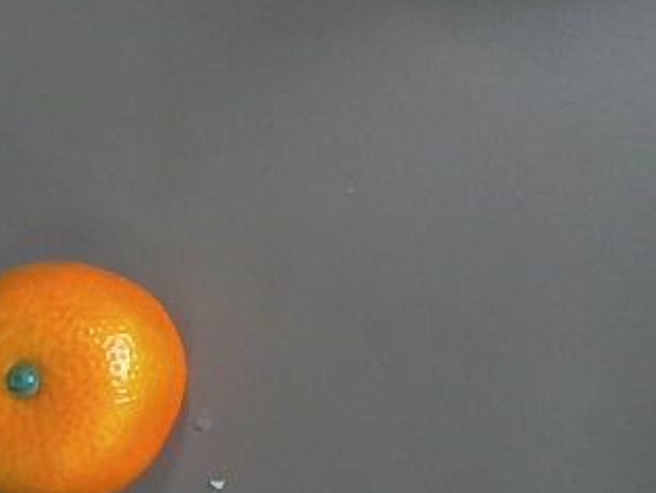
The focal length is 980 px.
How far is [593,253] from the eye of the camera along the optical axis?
0.315 m

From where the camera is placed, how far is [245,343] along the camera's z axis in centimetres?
32.8

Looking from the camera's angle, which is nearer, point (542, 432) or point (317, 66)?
point (542, 432)

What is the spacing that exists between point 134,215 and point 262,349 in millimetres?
63

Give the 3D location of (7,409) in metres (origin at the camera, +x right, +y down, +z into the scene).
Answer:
(-0.087, 0.044, 0.281)

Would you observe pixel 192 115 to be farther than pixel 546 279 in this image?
Yes

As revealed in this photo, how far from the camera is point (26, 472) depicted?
281 millimetres

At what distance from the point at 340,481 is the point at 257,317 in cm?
6.0

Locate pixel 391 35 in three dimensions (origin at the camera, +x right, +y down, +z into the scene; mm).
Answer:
(22, -72, 333)

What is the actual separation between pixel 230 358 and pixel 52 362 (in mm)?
66

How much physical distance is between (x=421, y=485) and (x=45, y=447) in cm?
11.5

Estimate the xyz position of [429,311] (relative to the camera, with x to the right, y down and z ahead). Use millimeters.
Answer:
(33, 21, 321)

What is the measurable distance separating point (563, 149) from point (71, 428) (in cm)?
17.4

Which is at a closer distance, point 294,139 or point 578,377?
point 578,377

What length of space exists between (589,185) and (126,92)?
0.526 feet

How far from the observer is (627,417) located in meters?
0.308

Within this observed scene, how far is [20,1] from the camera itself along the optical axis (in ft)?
1.159

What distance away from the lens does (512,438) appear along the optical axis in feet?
1.025

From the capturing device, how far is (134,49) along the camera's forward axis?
1.133ft

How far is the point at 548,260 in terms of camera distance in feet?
1.040

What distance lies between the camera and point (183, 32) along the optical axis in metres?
0.344
